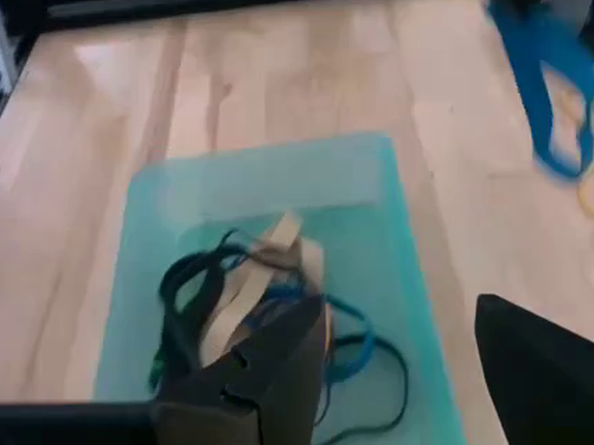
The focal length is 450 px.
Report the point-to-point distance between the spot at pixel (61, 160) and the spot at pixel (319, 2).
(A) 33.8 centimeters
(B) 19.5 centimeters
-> A
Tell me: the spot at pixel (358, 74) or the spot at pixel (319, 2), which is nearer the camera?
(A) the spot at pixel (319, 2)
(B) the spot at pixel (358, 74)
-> B
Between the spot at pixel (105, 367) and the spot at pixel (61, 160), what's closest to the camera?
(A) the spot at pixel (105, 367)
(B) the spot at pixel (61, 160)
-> A
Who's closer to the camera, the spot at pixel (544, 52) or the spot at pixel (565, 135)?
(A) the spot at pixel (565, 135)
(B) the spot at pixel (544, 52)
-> B
